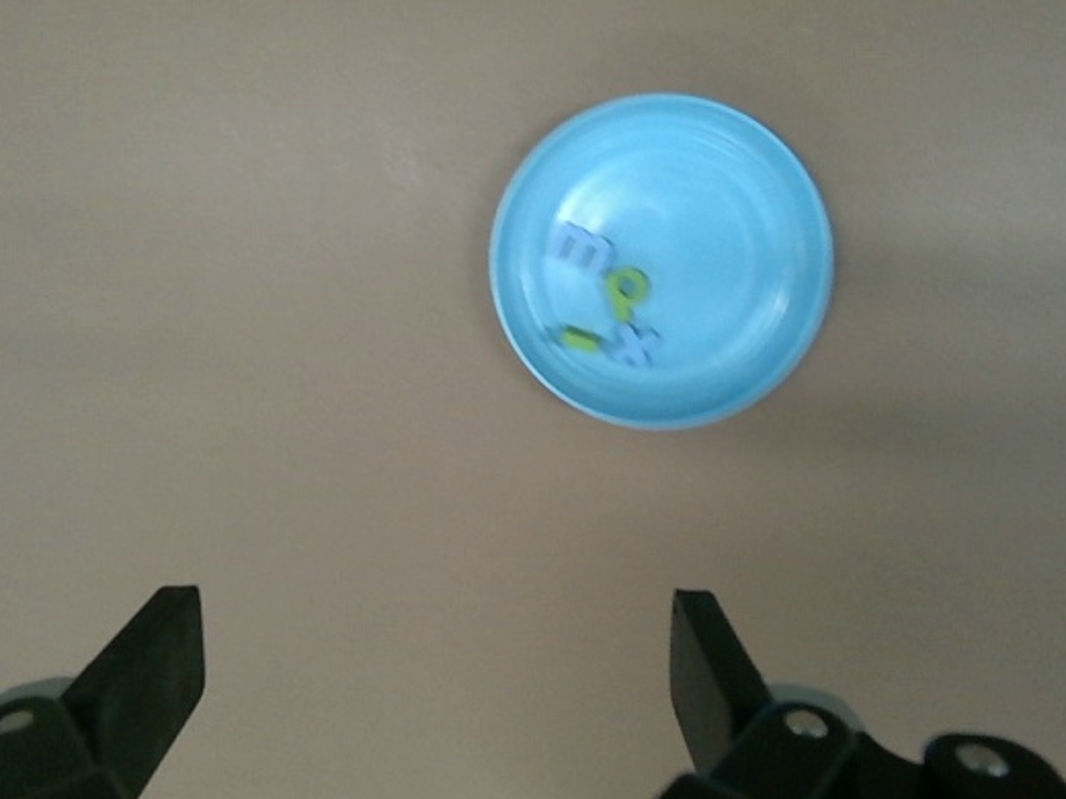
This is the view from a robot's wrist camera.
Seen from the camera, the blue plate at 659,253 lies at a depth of 492 mm.
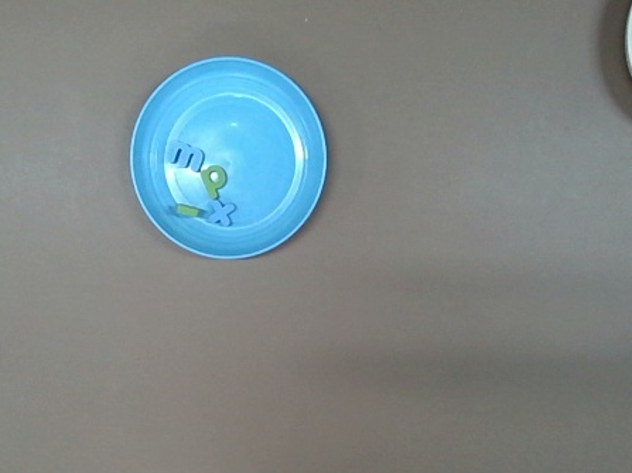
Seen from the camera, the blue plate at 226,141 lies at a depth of 568 mm.
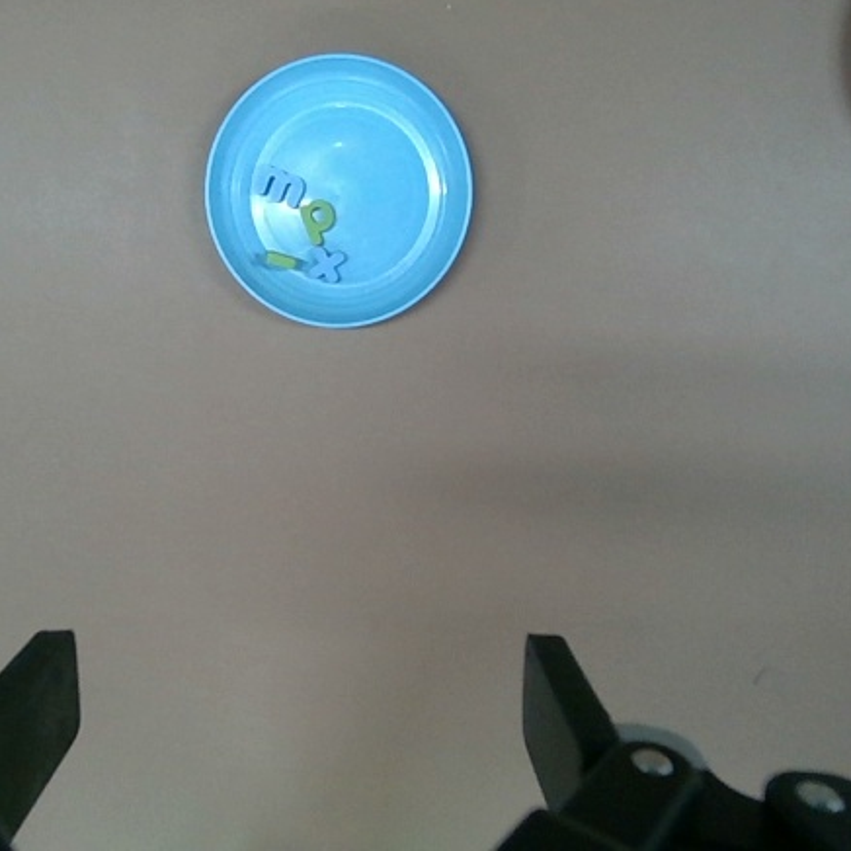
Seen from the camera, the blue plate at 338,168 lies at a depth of 578 mm.
